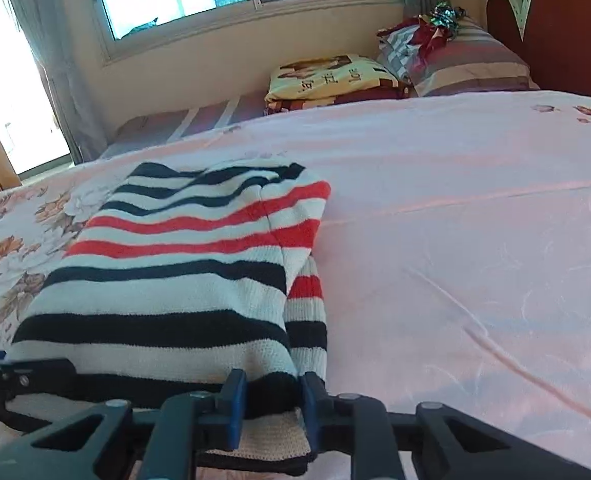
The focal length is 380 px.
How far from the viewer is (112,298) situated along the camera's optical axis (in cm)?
18.9

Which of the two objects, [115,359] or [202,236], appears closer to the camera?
[115,359]

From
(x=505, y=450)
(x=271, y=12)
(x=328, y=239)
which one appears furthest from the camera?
(x=271, y=12)

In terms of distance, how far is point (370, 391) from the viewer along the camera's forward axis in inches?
7.37

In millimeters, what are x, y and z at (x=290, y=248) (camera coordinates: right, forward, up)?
(-3, 228, -5)

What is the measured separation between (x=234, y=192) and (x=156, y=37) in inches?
74.60

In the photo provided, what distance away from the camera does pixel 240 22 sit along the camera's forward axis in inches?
66.47

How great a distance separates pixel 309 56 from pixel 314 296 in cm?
183.4

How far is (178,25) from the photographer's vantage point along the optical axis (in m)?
1.707

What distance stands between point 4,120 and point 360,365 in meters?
3.362

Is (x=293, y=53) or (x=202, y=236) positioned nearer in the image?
(x=202, y=236)

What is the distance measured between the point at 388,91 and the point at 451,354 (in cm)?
121.9

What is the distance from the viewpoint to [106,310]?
18.2cm

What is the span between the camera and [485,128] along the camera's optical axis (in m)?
0.410

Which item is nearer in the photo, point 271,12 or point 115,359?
point 115,359

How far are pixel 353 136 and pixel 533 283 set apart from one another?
0.284m

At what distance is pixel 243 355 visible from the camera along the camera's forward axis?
0.479ft

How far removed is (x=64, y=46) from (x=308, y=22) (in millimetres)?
1279

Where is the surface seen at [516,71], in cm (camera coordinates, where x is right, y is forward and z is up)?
(74.8, 105.1, 59.7)

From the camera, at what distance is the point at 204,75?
5.966 feet

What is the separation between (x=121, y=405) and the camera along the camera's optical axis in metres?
0.081

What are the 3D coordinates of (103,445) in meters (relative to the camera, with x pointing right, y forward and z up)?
(-0.039, 0.062, -0.040)

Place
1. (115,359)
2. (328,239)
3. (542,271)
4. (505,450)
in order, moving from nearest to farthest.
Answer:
(505,450) → (115,359) → (542,271) → (328,239)
